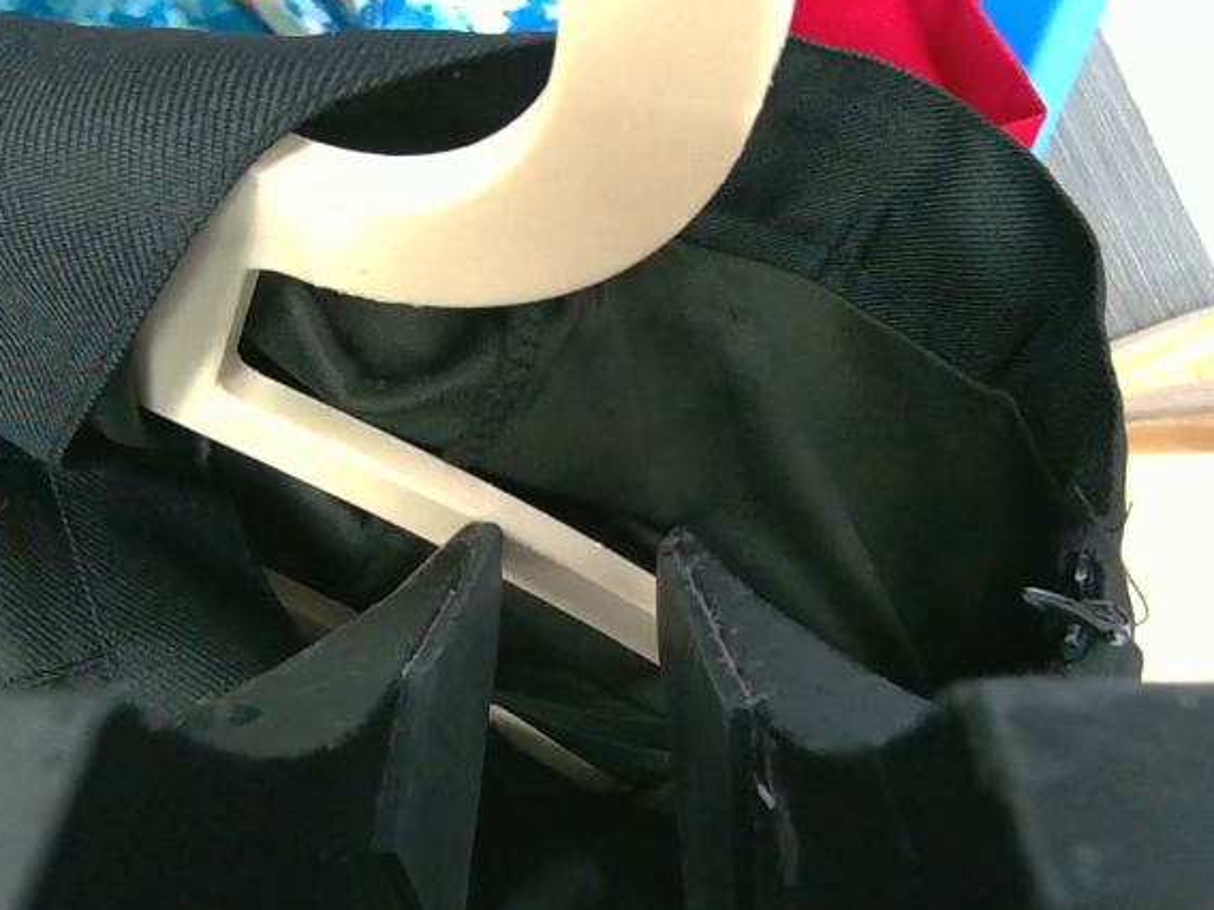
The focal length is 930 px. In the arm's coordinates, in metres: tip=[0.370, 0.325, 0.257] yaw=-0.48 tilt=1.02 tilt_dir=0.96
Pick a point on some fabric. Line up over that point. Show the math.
Fabric: pixel (826, 394)
Going straight down, the gripper lands at: (572, 544)
Offset right in the picture ≈ 0.043 m
Offset up in the picture ≈ 0.026 m
Picture right, in the arm's axes = (cos(yaw), sin(yaw)) = (cos(-0.48), sin(-0.48)) = (0.887, -0.462)
Picture up, in the arm's axes = (-sin(yaw), cos(yaw)) = (0.462, 0.887)
Move = offset right × picture right + offset up × picture up = 0.043 × (0.887, -0.462) + 0.026 × (0.462, 0.887) = (0.050, 0.003) m
Goal = tip + move = (0.370, 0.325) + (0.050, 0.003) = (0.420, 0.328) m
Length of the move = √(0.050² + 0.003²) = 0.050 m
Already lined up (within 0.02 m)? 0.050 ≥ 0.02, so no
